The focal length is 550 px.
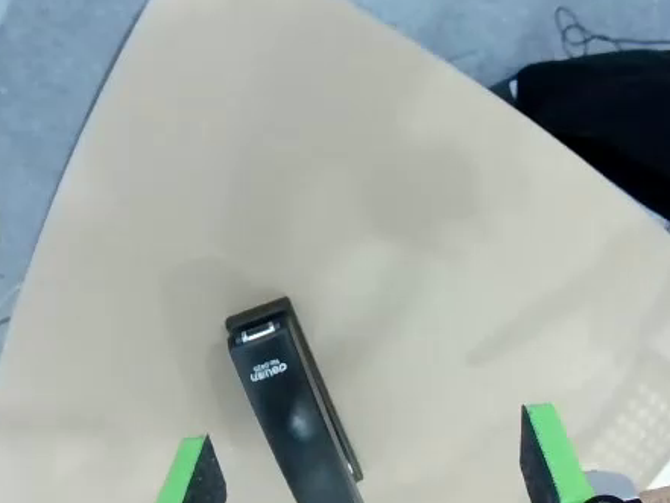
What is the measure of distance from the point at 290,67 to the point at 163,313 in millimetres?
128

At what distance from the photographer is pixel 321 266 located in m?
0.26

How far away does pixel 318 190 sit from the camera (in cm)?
24.5

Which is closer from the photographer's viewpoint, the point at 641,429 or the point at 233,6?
the point at 233,6

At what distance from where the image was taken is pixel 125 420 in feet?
0.88

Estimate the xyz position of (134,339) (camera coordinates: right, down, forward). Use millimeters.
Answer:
(-98, 43, 256)

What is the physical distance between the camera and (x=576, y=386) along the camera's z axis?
299 millimetres

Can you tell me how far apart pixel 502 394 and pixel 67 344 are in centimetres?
23.4

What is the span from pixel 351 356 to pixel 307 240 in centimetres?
6.4

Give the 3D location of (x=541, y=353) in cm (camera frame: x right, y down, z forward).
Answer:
(11.4, 5.5, 28.7)

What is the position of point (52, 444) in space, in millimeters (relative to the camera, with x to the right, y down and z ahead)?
(-158, 107, 268)

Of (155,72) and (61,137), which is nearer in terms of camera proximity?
(155,72)

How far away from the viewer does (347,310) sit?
0.867ft

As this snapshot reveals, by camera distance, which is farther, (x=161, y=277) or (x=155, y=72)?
(x=161, y=277)

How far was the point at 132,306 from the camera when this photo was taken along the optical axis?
0.822ft

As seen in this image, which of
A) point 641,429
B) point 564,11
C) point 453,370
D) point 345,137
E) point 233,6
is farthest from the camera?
point 564,11

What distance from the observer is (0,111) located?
1036 mm

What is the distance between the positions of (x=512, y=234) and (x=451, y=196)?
0.04m

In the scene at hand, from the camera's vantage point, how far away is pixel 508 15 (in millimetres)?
1108

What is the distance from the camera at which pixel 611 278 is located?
279 mm

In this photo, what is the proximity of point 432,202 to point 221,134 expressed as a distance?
101mm

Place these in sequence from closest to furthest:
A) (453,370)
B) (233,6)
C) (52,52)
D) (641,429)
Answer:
(233,6), (453,370), (641,429), (52,52)

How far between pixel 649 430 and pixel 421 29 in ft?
3.21
